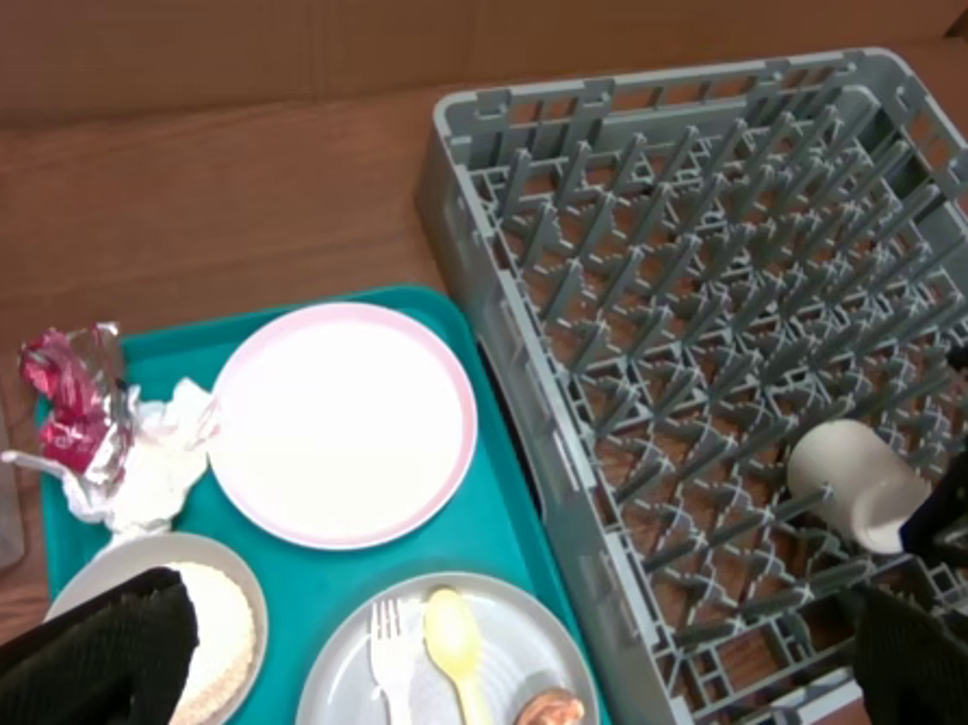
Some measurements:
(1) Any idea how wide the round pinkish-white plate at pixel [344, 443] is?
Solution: 17.9 cm.
